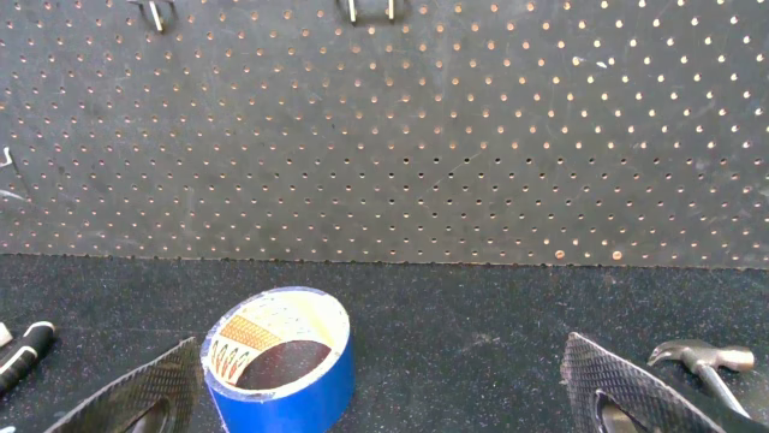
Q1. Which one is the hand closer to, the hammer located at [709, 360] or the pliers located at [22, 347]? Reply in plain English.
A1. The hammer is nearer.

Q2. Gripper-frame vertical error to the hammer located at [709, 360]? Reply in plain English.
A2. It's 132 mm down in the gripper's frame.

